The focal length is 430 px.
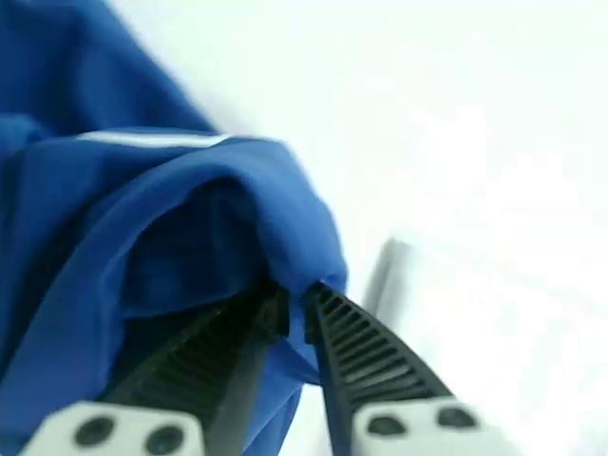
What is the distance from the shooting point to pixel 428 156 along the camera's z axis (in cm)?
23.2

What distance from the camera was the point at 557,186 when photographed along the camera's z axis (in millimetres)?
256

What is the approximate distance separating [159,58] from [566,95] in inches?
9.28

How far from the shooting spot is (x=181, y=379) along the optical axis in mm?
89

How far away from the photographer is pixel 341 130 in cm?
21.8

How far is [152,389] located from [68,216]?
9.6 cm

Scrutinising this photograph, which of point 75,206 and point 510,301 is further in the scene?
point 510,301

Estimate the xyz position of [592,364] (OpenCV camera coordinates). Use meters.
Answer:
(0.147, 0.072, 0.226)

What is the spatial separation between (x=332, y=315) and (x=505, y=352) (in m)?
0.142

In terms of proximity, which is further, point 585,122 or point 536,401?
point 585,122

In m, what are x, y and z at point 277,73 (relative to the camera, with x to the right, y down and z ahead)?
(-0.017, -0.076, 0.210)

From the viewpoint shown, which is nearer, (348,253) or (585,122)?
(348,253)

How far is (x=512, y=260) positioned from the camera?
0.242 m

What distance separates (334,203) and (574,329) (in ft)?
0.468

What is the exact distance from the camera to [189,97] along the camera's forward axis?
19.6 cm

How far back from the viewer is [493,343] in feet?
0.700

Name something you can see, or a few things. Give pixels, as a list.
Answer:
- blue shirt (143, 218)

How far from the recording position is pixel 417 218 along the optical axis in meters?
0.226
